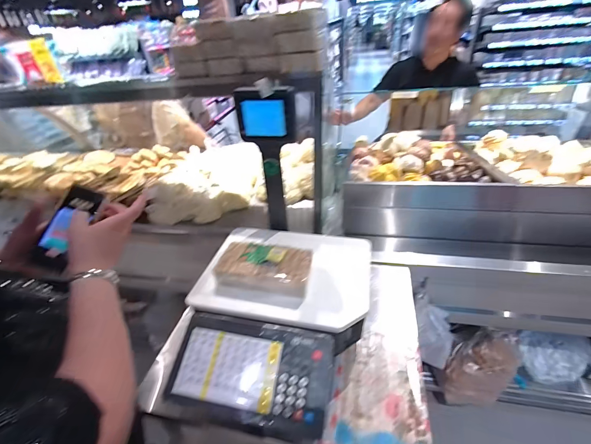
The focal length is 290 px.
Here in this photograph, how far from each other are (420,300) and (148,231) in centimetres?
134.7

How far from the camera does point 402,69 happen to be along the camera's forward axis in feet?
5.386

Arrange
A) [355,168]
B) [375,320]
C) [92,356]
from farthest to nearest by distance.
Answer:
[355,168] → [375,320] → [92,356]

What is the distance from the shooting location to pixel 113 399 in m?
0.341

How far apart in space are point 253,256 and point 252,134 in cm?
29.0

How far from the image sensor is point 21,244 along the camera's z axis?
47.4 cm

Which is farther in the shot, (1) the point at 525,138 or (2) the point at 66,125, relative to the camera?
(2) the point at 66,125

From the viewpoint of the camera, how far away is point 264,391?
0.522 meters

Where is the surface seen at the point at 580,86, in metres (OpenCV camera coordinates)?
(1.294, -0.617, 1.318)

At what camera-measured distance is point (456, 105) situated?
4.559ft

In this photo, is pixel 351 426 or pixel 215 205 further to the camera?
pixel 215 205

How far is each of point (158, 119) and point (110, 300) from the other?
2005mm

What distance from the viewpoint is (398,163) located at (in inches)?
38.58

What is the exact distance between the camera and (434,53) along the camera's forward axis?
155.0 cm

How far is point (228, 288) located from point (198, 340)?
0.394ft

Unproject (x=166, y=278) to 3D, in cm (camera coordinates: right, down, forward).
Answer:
(-74.0, 32.4, 166.1)

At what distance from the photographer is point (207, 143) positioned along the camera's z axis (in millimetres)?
1610

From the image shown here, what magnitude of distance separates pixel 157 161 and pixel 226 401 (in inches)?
55.93

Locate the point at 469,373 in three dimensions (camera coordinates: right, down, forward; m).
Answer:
(0.642, 0.559, 1.074)

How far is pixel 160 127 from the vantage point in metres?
2.153

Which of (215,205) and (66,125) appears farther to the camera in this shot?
(66,125)

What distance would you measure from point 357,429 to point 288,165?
1.098m

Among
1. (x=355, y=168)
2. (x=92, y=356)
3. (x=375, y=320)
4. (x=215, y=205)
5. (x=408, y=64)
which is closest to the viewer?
(x=92, y=356)
